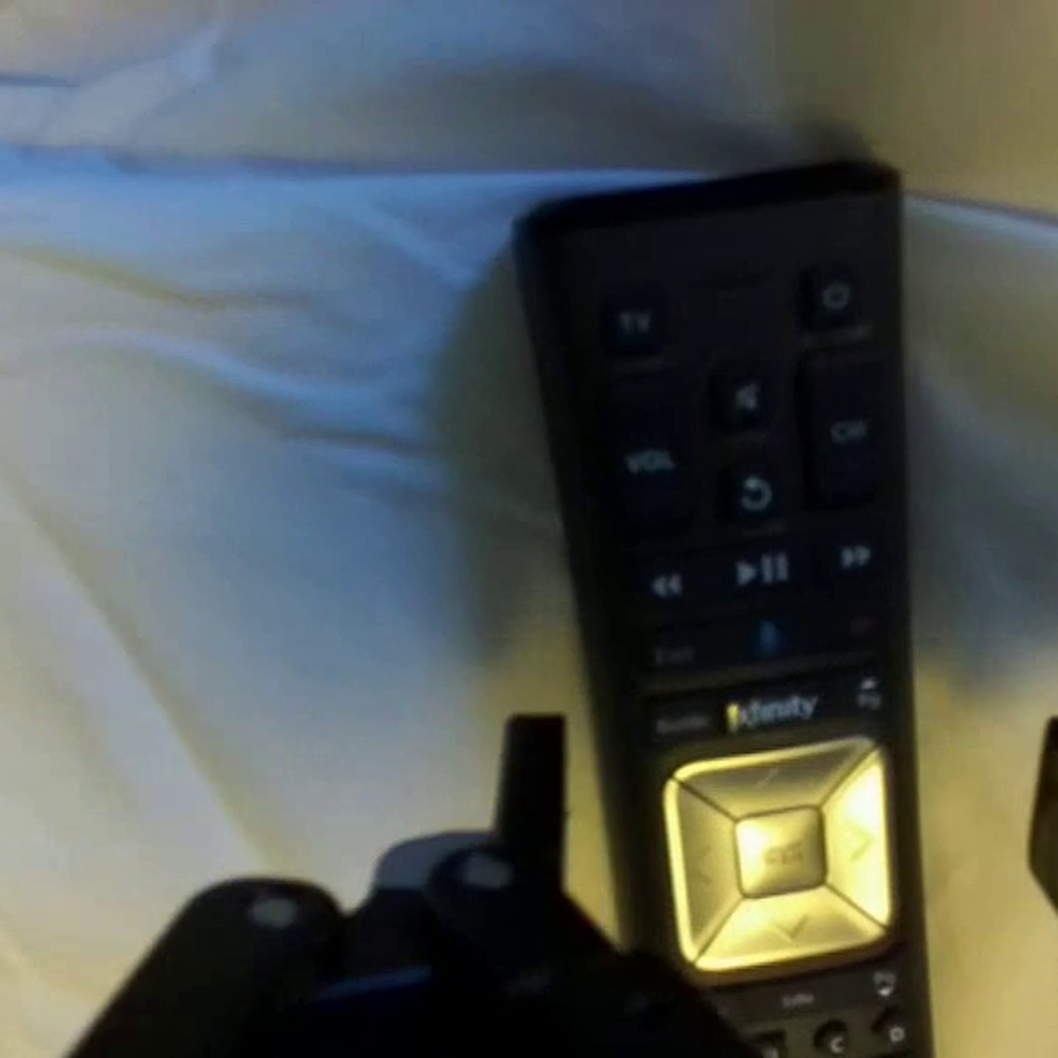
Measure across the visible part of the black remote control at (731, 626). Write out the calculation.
Physical span ≈ 4.2 cm
Edges: (583, 632), (908, 620)
Apparent span = √((908 - 583)² + (632 - 620)²) = 325 px
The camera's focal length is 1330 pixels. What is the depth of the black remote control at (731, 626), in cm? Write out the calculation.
Depth = focal length × physical span / apparent span = 1330 × 4.2 / 325 = 17.2 cm
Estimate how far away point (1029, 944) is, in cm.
19.6
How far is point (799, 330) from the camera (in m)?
0.159
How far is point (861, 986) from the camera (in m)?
0.182
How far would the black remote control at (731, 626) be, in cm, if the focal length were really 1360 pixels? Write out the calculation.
Depth = focal length × physical span / apparent span = 1360 × 4.2 / 325 = 17.6 cm
